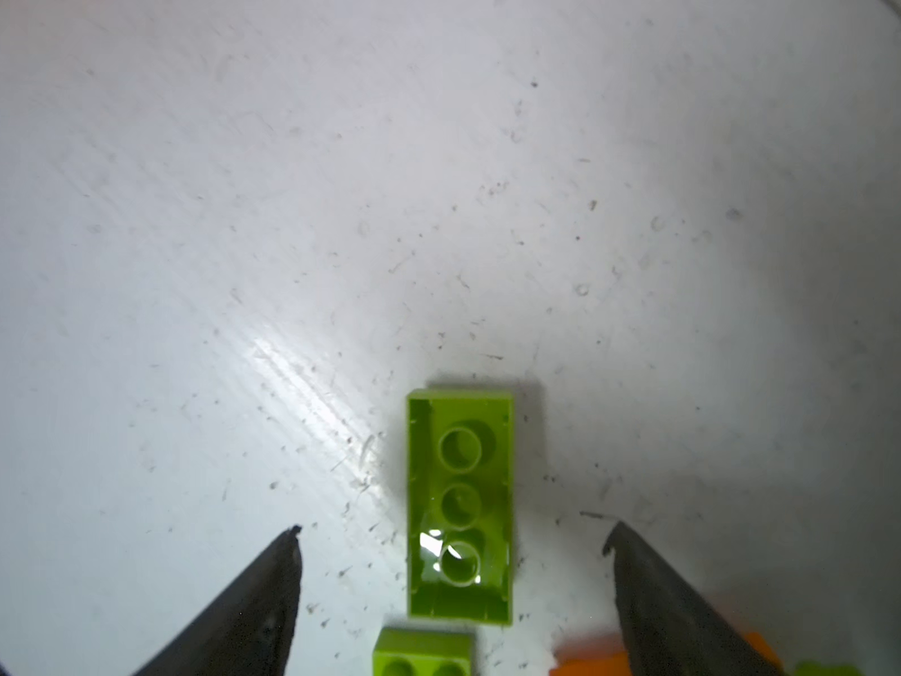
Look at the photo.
Distance from the end of the fingers to the lime green lego located at column 458, row 421, please.
(A) 6 centimeters (B) 3 centimeters (C) 11 centimeters
Answer:
B
